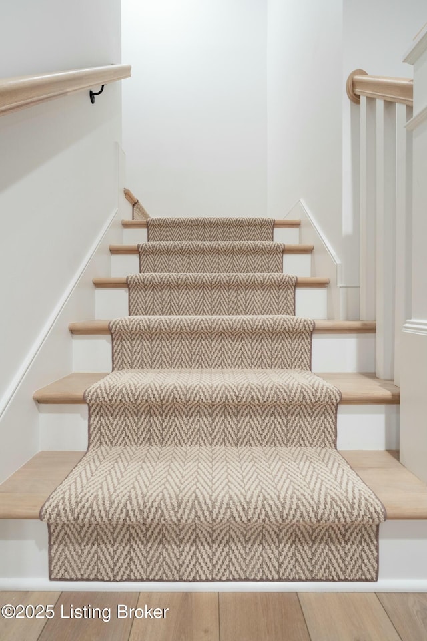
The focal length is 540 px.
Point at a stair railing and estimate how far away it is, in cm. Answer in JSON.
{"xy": [384, 208], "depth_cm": 170.5}
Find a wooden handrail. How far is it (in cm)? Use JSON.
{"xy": [379, 88], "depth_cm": 168.4}
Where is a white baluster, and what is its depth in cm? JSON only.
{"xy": [402, 230], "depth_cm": 158.0}
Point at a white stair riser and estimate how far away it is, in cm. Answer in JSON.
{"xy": [349, 428], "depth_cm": 153.0}
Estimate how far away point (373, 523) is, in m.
1.245
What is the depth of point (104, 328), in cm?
178.7
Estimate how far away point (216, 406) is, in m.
1.508
